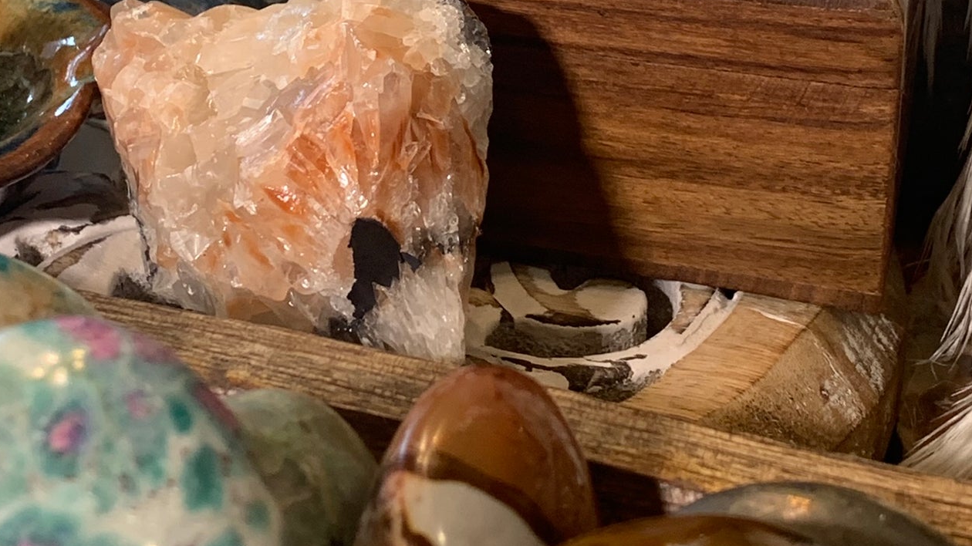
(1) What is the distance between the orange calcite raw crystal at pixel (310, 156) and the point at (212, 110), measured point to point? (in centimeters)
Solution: Straight-line distance, the orange calcite raw crystal at pixel (310, 156) to the point at (212, 110): 2.4 centimetres.
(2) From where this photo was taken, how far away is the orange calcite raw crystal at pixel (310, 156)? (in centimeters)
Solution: From where the picture was taken, the orange calcite raw crystal at pixel (310, 156) is about 36.5 centimetres away.
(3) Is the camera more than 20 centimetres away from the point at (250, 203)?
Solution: yep
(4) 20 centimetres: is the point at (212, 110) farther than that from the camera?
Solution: yep
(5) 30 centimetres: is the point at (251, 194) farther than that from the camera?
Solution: yep
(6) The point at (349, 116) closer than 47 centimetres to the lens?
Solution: yep
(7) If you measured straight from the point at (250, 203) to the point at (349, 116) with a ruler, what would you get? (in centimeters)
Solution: Taking depth into account, the point at (250, 203) and the point at (349, 116) are 2.3 centimetres apart.
